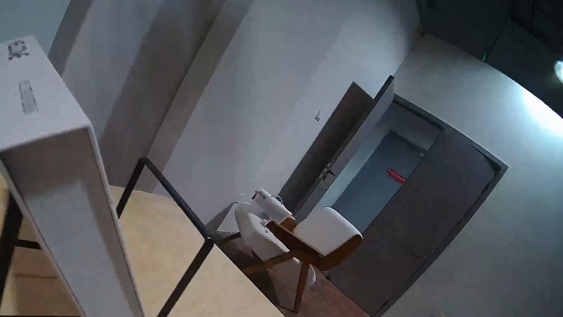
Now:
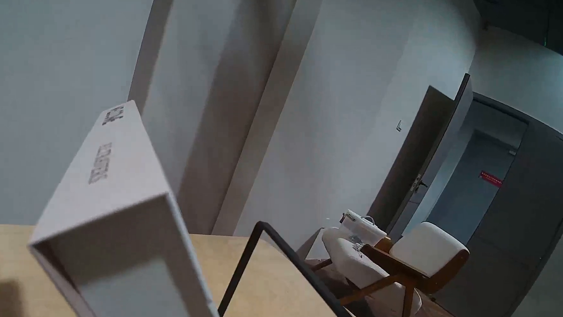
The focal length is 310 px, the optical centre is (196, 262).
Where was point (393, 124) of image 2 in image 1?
[312, 113]
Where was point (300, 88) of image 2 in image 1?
[228, 62]
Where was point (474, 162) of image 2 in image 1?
[383, 159]
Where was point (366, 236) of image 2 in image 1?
[274, 214]
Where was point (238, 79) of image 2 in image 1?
[170, 43]
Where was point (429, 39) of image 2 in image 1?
[361, 37]
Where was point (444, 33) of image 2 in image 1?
[377, 33]
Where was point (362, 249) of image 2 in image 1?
[268, 224]
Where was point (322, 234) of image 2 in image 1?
[235, 208]
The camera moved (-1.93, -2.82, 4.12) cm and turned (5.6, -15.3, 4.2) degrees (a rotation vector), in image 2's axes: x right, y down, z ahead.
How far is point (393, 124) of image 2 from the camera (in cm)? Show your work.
In image 1: (312, 113)
Lens distortion: too large to triangulate
Depth by eye ≈ 237.4 cm
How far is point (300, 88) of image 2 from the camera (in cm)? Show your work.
In image 1: (228, 62)
Lens distortion: too large to triangulate
Depth by eye ≈ 146.7 cm
